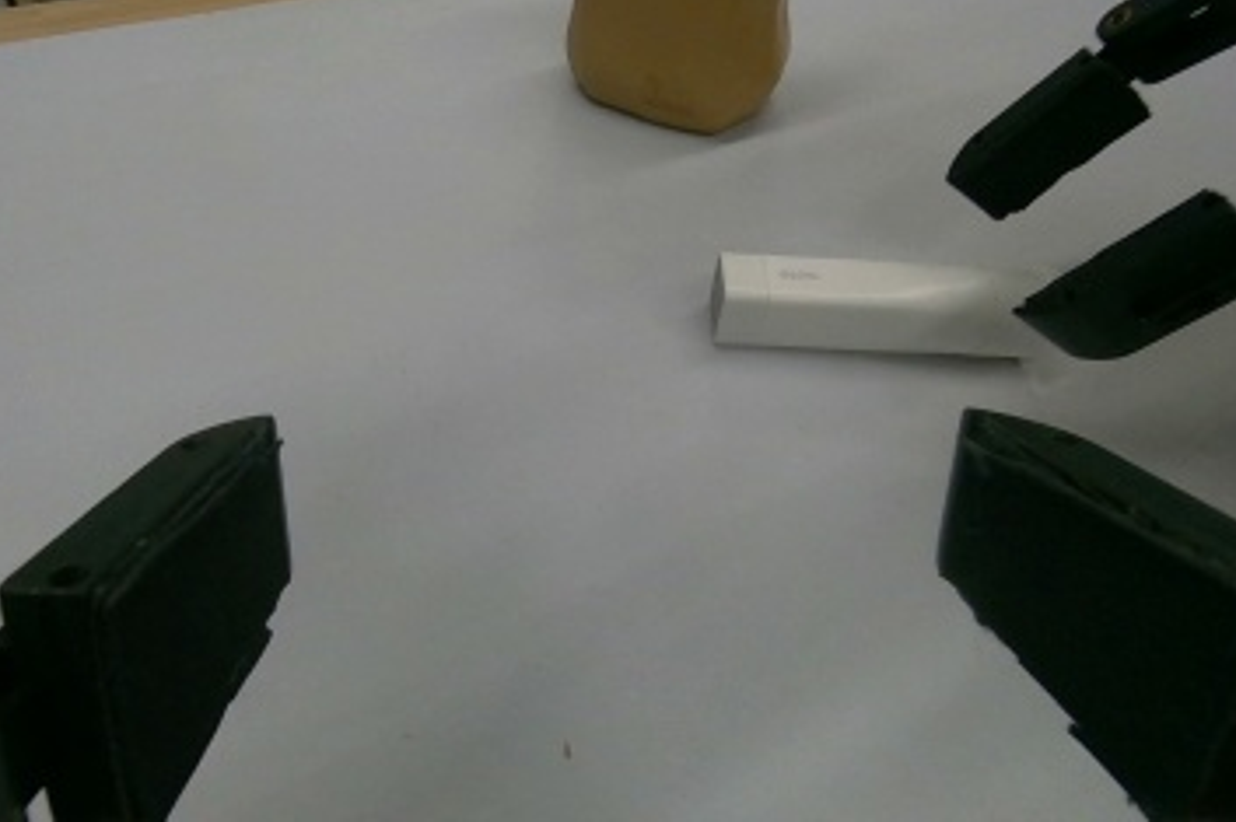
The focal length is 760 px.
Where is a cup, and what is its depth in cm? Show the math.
Pixel: (684, 47)
Edges: (568, 59), (786, 59)
Span in the image = 786 − 568 = 218 px
Physical span ≈ 8.1 cm
Depth = focal length × physical span ÷ span in the image = 760 × 8.1 ÷ 218 = 28.2 cm
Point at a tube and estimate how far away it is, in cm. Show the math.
Pixel: (856, 306)
Edges: (882, 350), (886, 263)
Span in the image = √((886 − 882)² + (350 − 263)²) = 87 px
Physical span ≈ 2.4 cm
Depth = focal length × physical span ÷ span in the image = 760 × 2.4 ÷ 87 = 21.0 cm
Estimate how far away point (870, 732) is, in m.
0.149
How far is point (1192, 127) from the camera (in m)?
0.306
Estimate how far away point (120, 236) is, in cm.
24.2
